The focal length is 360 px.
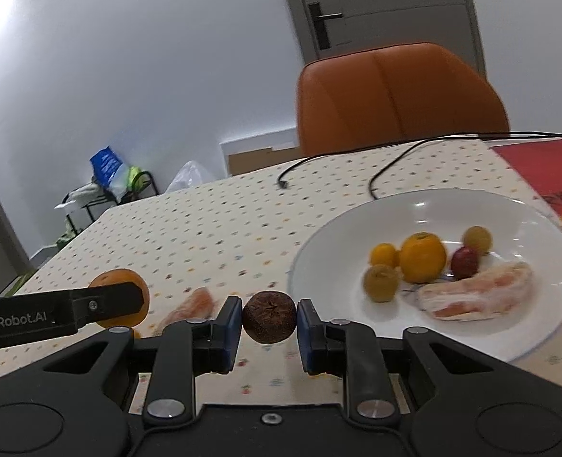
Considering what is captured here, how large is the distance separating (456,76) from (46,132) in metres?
2.37

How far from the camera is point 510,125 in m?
1.33

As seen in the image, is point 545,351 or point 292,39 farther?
point 292,39

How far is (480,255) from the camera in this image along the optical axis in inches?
9.87

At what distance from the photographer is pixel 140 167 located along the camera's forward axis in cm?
199.4

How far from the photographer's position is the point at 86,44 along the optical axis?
165.7 centimetres

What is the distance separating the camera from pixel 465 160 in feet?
1.45

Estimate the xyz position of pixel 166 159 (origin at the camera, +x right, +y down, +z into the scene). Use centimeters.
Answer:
(-65.6, -39.1, 195.0)

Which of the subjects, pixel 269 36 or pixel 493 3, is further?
pixel 269 36

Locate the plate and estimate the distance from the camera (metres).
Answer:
(338, 239), 0.297 metres

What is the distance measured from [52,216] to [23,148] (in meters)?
0.56

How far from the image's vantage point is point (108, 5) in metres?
1.53

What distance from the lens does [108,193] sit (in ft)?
6.34

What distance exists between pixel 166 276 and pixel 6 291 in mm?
2809

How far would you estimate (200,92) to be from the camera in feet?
5.71

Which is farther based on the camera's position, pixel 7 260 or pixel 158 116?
pixel 7 260

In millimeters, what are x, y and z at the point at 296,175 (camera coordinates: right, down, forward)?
(24, -81, 542)

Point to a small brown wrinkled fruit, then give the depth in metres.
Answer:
(269,323), 0.124 metres

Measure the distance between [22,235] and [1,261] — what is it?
11.44 inches
